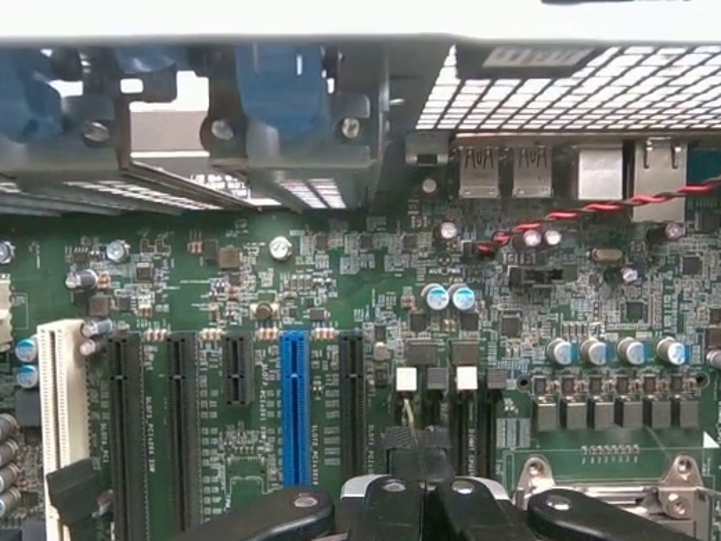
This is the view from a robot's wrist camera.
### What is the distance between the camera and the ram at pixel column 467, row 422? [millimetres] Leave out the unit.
198

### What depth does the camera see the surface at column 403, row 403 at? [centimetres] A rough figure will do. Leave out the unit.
19

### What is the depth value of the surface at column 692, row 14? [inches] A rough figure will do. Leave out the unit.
2

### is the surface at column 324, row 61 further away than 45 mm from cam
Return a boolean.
True

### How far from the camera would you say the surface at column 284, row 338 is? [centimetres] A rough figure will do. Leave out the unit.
19

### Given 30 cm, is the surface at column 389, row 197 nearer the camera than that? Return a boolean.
True

